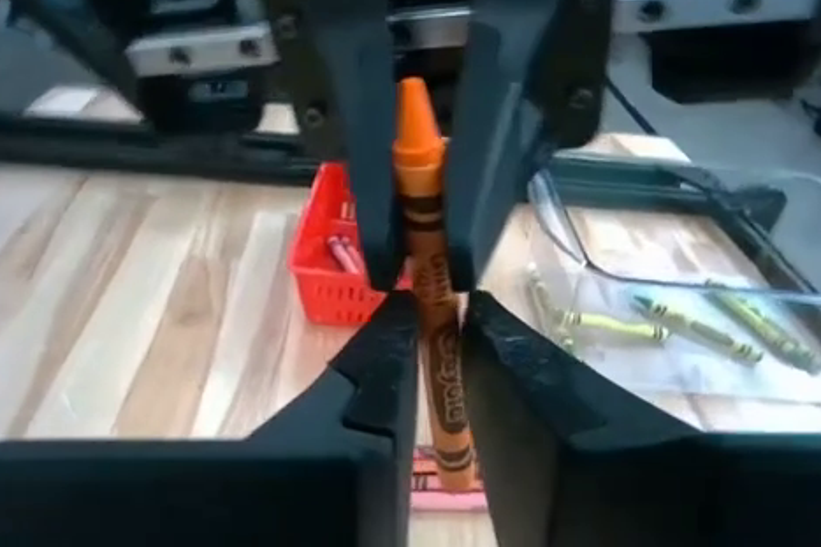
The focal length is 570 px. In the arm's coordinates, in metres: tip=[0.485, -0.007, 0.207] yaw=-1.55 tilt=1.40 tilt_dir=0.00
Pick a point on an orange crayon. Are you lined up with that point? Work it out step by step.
Orange crayon: pixel (421, 145)
Spot straight below the gripper: (450, 323)
Error right in the image: about -0.011 m
Error up in the image: about -0.003 m
Image right, in the arm's axes = (cos(yaw), sin(yaw)) = (cos(-1.55), sin(-1.55)) = (0.021, -1.000)
Image up, in the arm's axes = (-sin(yaw), cos(yaw)) = (1.000, 0.021)
Move = error right * image right + error up * image up = -0.011 * (0.021, -1.000) + (-0.003) * (1.000, 0.021) = (-0.003, 0.011) m
New position = tip + move = (0.485, -0.007) + (-0.003, 0.011) = (0.482, 0.004) m
Length of the move = sqrt((-0.003)^2 + 0.011^2) = 0.011 m
Lined up (within 0.02 m)? 0.011 < 0.02, so yes
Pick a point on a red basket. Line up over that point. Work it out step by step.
Red basket: pixel (338, 294)
Spot straight below the gripper: (450, 323)
Error right in the image: about -0.032 m
Error up in the image: about 0.212 m
Image right, in the arm's axes = (cos(yaw), sin(yaw)) = (cos(-1.55), sin(-1.55)) = (0.021, -1.000)
Image up, in the arm's axes = (-sin(yaw), cos(yaw)) = (1.000, 0.021)
Move = error right * image right + error up * image up = -0.032 * (0.021, -1.000) + 0.212 * (1.000, 0.021) = (0.211, 0.036) m
New position = tip + move = (0.485, -0.007) + (0.211, 0.036) = (0.696, 0.029) m
Length of the move = sqrt(0.211^2 + 0.036^2) = 0.214 m
Lined up before moving (within 0.02 m)? 0.214 >= 0.02, so no
